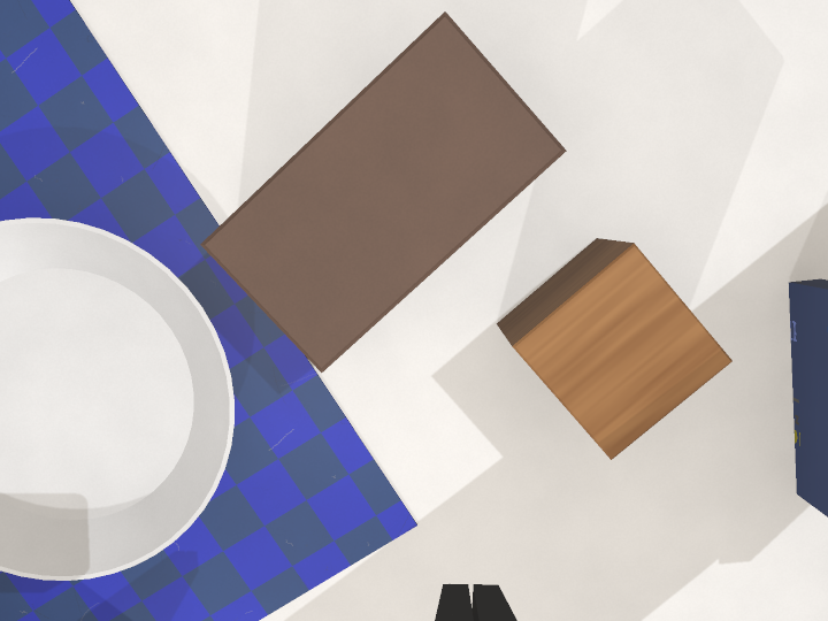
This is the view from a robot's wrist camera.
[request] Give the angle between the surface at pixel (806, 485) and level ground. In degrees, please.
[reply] approximately 90 degrees
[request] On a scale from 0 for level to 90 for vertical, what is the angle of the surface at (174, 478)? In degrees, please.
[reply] approximately 34 degrees
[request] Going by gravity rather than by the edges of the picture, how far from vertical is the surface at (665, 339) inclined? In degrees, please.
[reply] approximately 90 degrees
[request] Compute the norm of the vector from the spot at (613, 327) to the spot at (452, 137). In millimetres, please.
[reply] approximately 77 mm
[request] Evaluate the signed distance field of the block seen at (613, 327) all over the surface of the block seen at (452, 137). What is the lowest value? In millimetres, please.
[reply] approximately 33 mm
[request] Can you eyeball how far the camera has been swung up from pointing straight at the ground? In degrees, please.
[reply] approximately 8 degrees
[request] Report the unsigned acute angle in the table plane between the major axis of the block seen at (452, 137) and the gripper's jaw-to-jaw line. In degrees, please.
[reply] approximately 44 degrees
